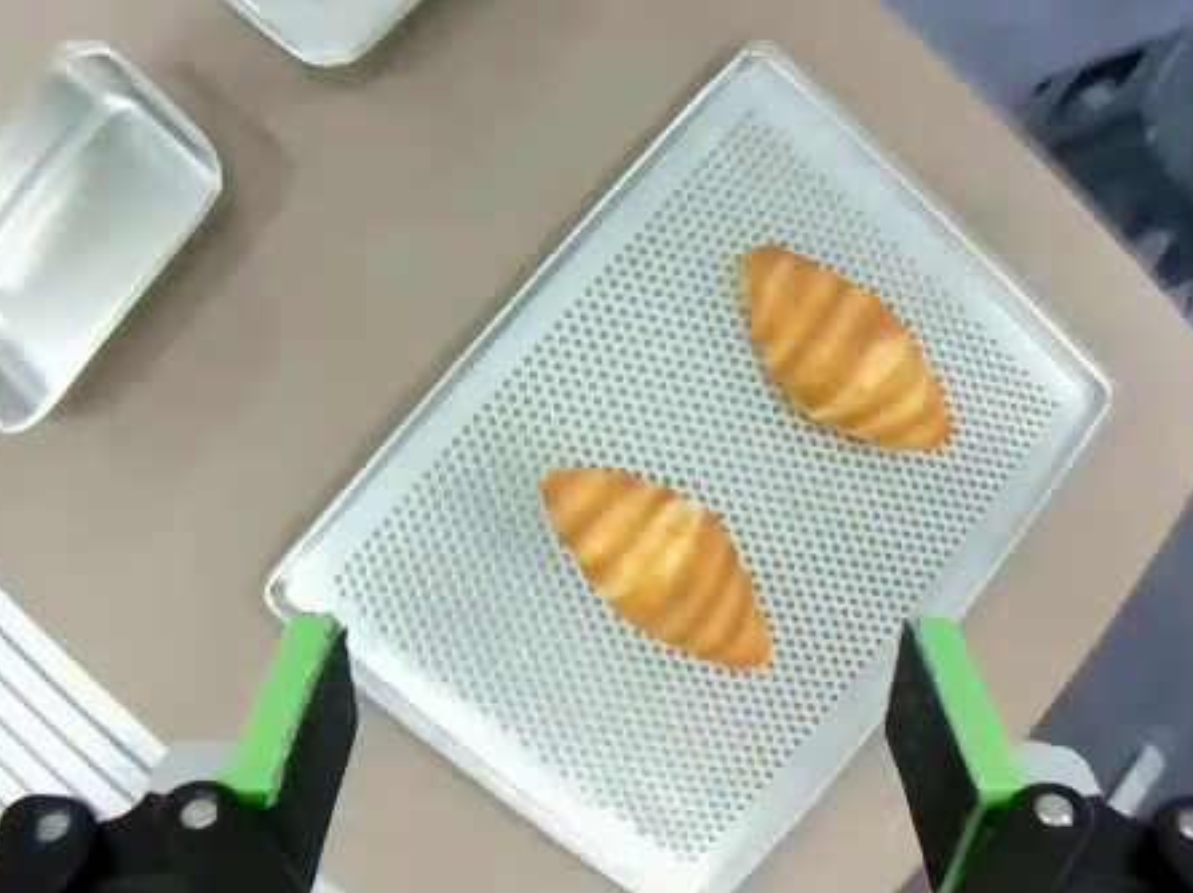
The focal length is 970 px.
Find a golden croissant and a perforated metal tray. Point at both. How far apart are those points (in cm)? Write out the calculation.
Golden croissant: at (656, 554), depth ≈ 46.4 cm
Perforated metal tray: at (667, 766), depth ≈ 50.3 cm
Difference in the image plane ≈ 12.9 cm
Depth difference = 50.3 − 46.4 = 3.9 cm
Straight-line distance = √(difference in the image plane² + depth difference²) = √(12.9² + 3.9²) = 13.5 cm
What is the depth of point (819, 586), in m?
0.521
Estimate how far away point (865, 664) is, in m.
0.521
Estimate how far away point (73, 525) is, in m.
0.470
